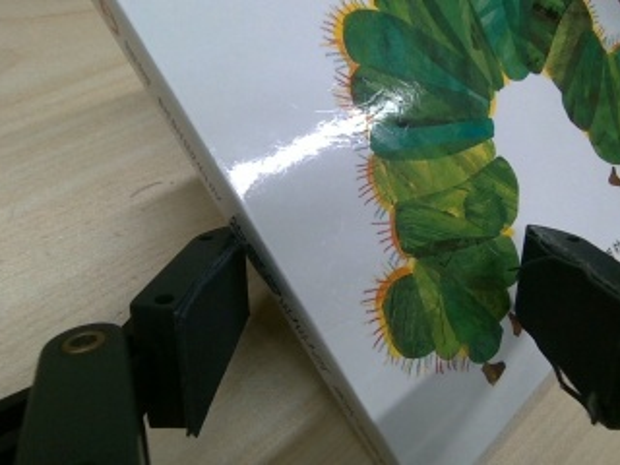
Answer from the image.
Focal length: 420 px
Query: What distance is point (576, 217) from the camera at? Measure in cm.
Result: 10.3
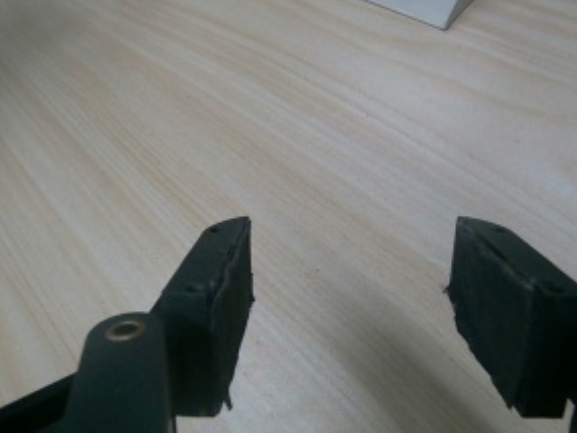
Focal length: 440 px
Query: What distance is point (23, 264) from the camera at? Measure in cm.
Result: 19.7
